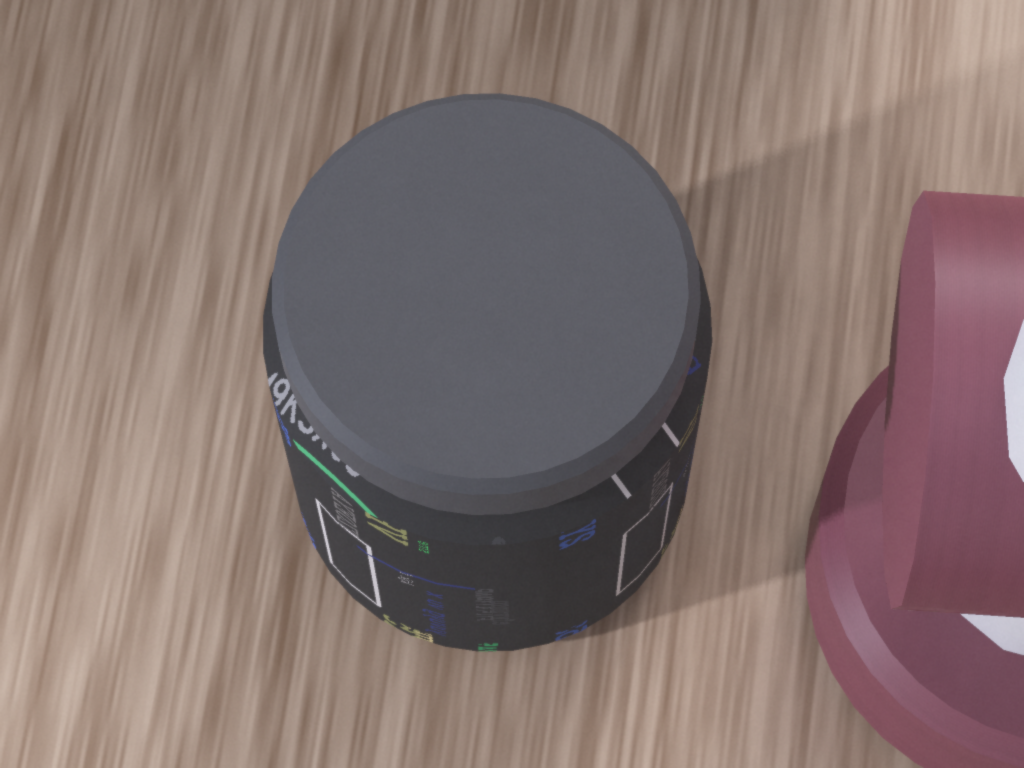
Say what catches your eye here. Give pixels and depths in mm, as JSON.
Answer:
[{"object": "jar", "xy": [488, 368], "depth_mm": 458}]

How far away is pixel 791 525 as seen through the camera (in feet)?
1.80

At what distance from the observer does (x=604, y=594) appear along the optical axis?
1.713 feet

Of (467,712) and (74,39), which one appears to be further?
(74,39)

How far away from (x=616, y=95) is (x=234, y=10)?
0.254 feet

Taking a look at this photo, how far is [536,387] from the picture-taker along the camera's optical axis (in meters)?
0.46

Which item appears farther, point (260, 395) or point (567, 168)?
point (260, 395)

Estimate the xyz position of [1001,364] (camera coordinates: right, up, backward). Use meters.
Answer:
(0.070, 0.003, -0.425)

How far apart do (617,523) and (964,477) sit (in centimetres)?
7.4

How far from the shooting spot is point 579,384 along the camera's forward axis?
17.98 inches

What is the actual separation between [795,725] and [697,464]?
5.2 centimetres

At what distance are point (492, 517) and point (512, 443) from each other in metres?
0.02

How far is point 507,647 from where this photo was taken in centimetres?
53.4

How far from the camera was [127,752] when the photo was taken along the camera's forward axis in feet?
1.76

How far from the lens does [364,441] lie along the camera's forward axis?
454 millimetres

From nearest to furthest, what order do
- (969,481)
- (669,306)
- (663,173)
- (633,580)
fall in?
(969,481) → (669,306) → (633,580) → (663,173)

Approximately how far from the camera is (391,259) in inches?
18.25

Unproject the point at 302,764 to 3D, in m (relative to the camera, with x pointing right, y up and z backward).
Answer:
(-0.038, -0.069, -0.536)
